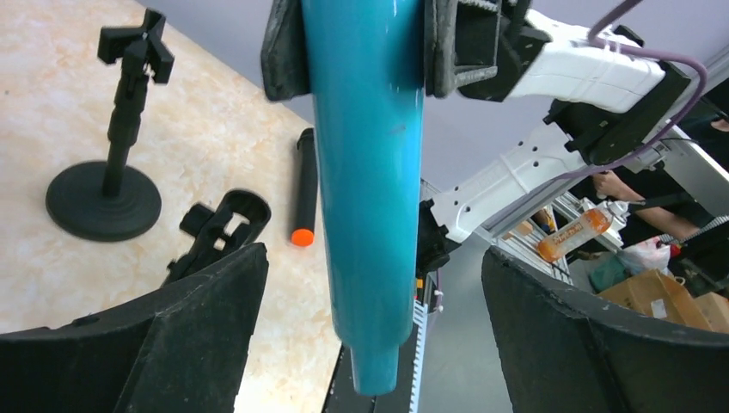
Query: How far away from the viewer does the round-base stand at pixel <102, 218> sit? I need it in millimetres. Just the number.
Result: 404
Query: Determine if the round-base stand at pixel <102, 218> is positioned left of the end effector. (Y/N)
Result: Y.
